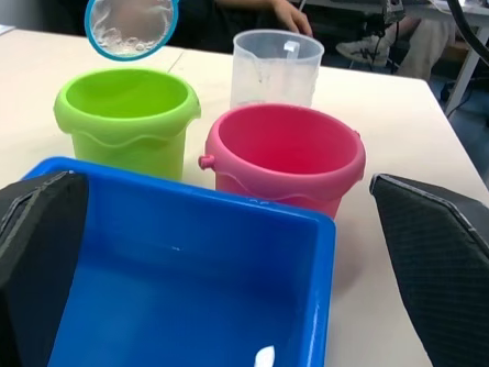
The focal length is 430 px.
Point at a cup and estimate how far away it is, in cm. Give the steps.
Position in the image: (146, 123)
Endpoints: (56, 101), (185, 130)
Size in the image = √((185 − 56)² + (130 − 101)²) = 132 px
Physical size ≈ 10.3 cm
Depth = focal length × physical size / size in the image = 430 × 10.3 / 132 = 33.6 cm
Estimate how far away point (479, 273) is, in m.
0.063
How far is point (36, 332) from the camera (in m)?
0.067
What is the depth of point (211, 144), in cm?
31.3
